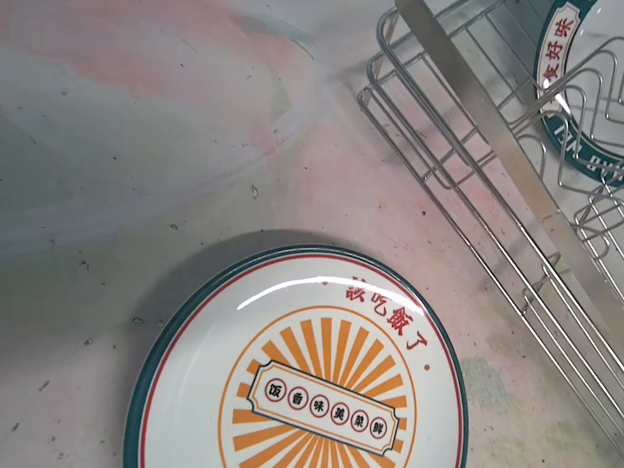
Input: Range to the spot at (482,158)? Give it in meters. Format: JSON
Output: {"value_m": 0.327}
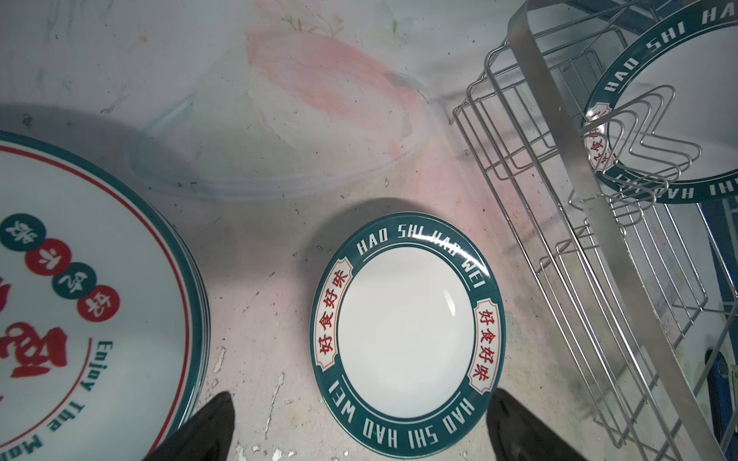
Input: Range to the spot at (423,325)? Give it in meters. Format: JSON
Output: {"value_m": 0.239}
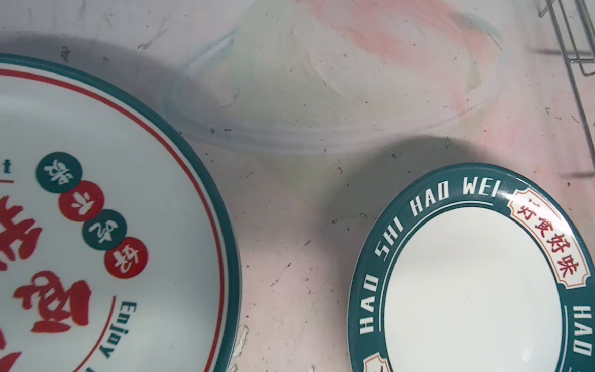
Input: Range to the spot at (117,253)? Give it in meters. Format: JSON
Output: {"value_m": 0.182}
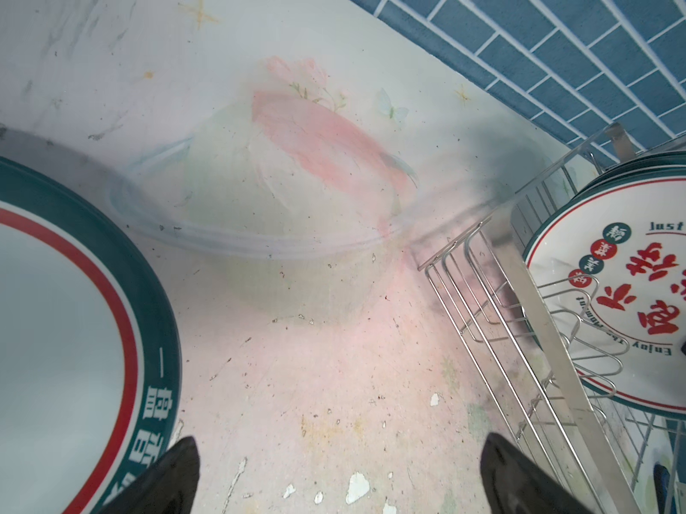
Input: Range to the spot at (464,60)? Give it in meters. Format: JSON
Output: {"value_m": 0.444}
